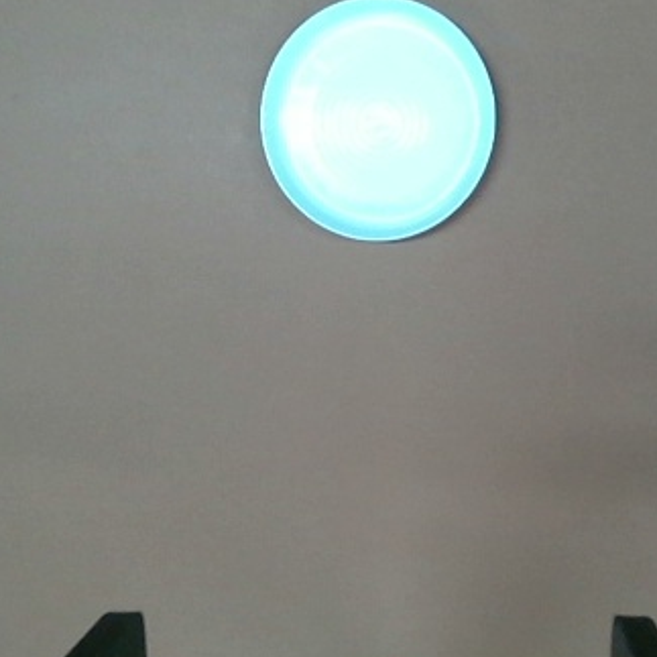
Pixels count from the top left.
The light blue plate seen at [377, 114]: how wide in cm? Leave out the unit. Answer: 18.4
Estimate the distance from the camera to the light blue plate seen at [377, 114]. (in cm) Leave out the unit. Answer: 62.0
